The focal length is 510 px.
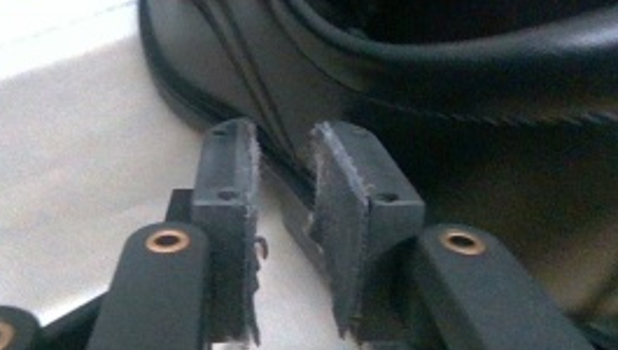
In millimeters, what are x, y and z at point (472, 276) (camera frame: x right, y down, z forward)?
(20, 13, 69)

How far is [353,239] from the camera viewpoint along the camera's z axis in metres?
0.08

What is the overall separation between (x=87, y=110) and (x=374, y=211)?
0.17 meters

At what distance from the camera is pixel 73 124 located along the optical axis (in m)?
0.20

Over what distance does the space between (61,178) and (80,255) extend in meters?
0.04

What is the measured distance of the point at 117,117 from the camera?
0.20 m

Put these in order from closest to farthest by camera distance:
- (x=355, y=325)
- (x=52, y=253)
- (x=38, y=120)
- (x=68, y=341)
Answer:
(x=68, y=341)
(x=355, y=325)
(x=52, y=253)
(x=38, y=120)

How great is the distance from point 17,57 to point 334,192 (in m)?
0.22

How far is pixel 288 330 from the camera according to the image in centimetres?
15.1

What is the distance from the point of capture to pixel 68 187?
0.18 meters

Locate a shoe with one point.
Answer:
[465,40]

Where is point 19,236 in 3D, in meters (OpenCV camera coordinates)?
(-0.104, 0.022, 0.170)

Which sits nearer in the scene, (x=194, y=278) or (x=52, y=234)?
(x=194, y=278)

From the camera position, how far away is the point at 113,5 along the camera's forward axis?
10.22 inches

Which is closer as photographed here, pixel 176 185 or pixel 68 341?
pixel 68 341

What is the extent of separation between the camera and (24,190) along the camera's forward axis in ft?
0.60

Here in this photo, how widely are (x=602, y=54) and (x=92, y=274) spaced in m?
0.15

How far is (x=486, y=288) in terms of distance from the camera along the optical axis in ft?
0.22
